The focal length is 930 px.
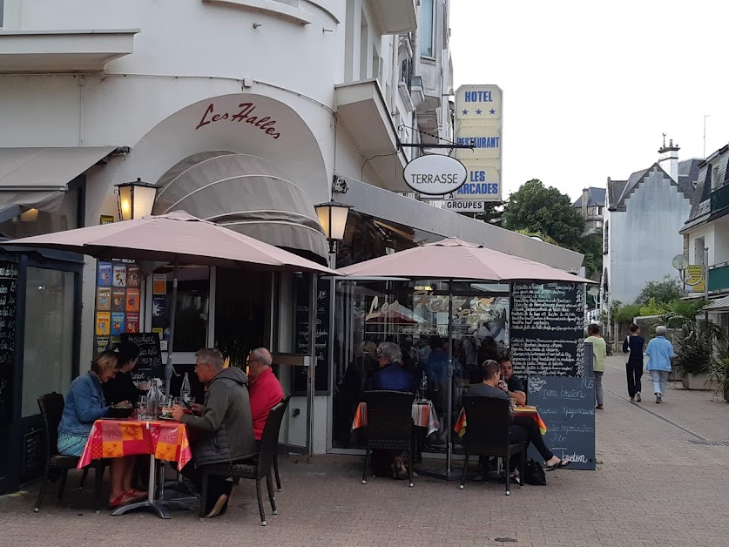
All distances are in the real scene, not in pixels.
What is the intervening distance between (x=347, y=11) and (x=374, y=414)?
7.27 metres

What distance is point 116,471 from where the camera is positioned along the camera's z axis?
8.15 meters

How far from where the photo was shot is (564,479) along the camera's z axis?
1079 cm

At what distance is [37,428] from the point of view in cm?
925

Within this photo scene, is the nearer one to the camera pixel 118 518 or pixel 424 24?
pixel 118 518

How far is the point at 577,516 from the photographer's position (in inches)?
342

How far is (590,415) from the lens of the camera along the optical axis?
10.8 m

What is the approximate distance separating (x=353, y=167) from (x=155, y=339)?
223 inches

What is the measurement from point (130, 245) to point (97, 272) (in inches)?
121

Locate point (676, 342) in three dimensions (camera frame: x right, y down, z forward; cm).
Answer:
(898, 200, 2728)

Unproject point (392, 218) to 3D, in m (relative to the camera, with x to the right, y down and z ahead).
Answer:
(0.42, -0.84, 14.16)

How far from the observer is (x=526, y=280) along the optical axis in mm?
10426

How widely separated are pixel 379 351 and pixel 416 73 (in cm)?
1863

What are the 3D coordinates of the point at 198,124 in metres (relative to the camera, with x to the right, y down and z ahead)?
(-2.03, -1.82, 11.23)

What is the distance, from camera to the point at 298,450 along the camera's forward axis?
12175 mm

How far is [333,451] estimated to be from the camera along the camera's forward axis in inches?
474

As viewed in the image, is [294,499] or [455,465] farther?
[455,465]

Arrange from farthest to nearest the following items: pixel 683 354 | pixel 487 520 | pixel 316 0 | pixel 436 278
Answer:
pixel 683 354
pixel 316 0
pixel 436 278
pixel 487 520

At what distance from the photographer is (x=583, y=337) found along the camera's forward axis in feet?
40.2

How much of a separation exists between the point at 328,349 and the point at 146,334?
2.73m

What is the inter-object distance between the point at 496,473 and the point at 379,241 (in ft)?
22.4

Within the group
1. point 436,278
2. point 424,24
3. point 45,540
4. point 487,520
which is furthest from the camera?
point 424,24

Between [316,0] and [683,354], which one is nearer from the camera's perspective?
[316,0]
